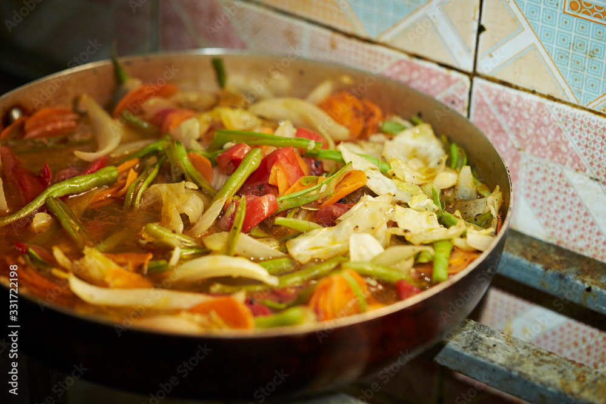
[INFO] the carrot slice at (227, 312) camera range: 39 centimeters
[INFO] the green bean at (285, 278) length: 7 centimeters
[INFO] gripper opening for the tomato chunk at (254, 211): 2 centimeters
